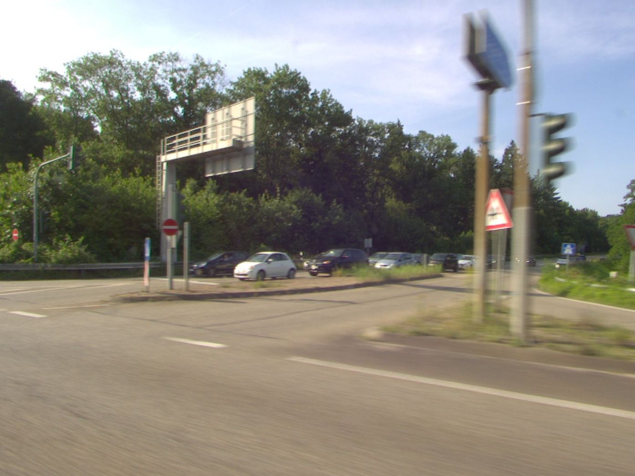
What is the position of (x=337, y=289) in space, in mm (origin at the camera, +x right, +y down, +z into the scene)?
(892, 2147, 19413)

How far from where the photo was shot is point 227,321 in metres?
10.0

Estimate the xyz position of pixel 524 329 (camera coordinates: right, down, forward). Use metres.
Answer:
(3.33, 1.41, 7.01)

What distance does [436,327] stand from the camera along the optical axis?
8111 mm

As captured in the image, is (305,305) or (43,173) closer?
(305,305)

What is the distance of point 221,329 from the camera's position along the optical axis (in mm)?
8962

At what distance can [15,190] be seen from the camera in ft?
93.2

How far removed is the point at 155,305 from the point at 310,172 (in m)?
48.3

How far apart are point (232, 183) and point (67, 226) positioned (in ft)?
69.8

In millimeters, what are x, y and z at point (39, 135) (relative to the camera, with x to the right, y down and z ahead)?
(-28874, -10237, 47948)

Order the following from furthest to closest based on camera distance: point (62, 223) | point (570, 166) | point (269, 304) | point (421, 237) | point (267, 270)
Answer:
point (421, 237) → point (62, 223) → point (267, 270) → point (269, 304) → point (570, 166)

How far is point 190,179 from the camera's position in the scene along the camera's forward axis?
51529 millimetres

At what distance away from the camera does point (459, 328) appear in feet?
25.7

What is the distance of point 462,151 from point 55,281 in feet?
189

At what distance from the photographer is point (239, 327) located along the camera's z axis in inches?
364

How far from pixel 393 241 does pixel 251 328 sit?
167 ft

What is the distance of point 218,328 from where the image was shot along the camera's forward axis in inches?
359

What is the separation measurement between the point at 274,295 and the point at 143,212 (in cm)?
1849

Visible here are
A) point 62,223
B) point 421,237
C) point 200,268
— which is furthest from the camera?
point 421,237

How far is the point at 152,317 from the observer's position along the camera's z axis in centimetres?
1058

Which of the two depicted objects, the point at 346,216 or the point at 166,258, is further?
the point at 346,216

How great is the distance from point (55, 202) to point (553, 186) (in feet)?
92.6

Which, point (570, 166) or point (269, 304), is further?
point (269, 304)
